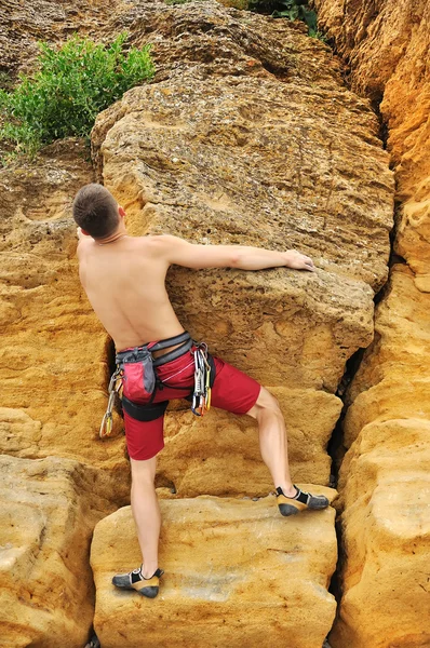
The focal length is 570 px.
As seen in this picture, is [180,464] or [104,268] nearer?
[104,268]

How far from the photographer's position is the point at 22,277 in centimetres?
500

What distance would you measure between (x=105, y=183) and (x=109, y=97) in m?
2.12

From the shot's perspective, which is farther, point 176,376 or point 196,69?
point 196,69

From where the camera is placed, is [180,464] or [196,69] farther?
[196,69]

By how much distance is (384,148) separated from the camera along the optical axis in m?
5.92

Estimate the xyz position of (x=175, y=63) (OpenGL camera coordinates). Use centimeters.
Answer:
(-46, 306, -663)

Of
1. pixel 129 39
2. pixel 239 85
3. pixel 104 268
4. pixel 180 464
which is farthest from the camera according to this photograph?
pixel 129 39

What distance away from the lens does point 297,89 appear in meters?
6.09

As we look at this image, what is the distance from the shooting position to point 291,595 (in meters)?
3.71

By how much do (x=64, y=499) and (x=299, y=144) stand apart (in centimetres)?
377

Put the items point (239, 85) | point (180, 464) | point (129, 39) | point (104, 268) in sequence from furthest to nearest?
point (129, 39) → point (239, 85) → point (180, 464) → point (104, 268)

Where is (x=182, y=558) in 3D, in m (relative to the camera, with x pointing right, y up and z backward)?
(-0.23, -1.66, -4.00)

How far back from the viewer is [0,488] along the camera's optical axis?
13.5ft

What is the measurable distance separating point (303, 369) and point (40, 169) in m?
3.45

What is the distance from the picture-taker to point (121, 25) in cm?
757

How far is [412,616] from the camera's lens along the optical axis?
3.58 m

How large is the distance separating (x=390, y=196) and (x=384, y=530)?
10.1 feet

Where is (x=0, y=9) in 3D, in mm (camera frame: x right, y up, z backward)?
(-3269, 4801, -8625)

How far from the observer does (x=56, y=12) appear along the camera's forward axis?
9102mm

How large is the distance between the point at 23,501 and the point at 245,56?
546 cm

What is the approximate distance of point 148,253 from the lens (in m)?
3.89

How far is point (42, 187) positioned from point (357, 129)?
3.27 metres
